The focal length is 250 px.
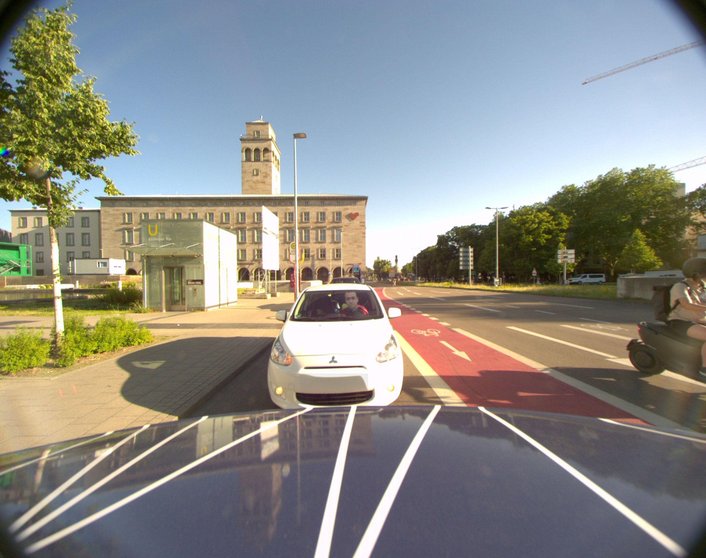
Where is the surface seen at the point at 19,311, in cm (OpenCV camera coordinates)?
(-1525, 137, 1129)

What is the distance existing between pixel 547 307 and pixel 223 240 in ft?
54.3

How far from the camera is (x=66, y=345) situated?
455 centimetres

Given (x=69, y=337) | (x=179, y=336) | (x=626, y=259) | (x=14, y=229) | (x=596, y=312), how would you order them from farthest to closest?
(x=14, y=229) > (x=626, y=259) > (x=596, y=312) > (x=179, y=336) > (x=69, y=337)

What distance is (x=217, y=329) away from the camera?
25.9 feet

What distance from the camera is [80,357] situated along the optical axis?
459 cm

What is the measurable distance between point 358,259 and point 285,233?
17.2m

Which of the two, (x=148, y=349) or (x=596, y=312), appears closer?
(x=148, y=349)

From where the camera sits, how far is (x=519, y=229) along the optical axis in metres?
53.3

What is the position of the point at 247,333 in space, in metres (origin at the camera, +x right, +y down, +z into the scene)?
(-3.19, 1.55, 7.37)

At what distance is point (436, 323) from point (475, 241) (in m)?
71.4

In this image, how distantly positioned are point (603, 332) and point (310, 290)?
960 inches

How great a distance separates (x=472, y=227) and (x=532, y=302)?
65.9 meters

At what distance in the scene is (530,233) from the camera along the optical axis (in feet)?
175

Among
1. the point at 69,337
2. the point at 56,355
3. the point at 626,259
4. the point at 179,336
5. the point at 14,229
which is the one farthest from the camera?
the point at 14,229

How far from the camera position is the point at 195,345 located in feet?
20.1

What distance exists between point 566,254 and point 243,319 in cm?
3794

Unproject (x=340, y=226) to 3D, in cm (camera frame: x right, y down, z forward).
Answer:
(-324, -1241, 5574)

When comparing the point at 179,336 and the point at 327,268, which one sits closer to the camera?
the point at 179,336

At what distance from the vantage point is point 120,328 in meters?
5.99

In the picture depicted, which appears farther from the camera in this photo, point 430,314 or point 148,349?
point 430,314

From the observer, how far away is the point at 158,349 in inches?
228

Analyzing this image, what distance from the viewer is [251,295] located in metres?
18.9
